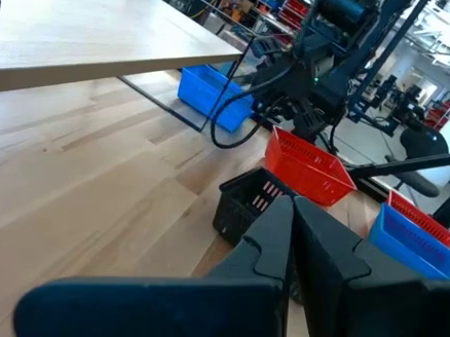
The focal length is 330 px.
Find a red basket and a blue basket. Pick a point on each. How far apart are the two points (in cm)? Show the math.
Red basket: pixel (304, 166), depth ≈ 54.4 cm
Blue basket: pixel (204, 91), depth ≈ 60.9 cm
Offset across the image ≈ 22.1 cm
Depth offset = 60.9 - 54.4 = 6.5 cm
Distance = √(offset across the image² + depth offset²) = √(22.1² + 6.5²) = 23.0 cm
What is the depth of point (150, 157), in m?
0.42
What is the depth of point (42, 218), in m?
0.27
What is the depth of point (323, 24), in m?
0.45
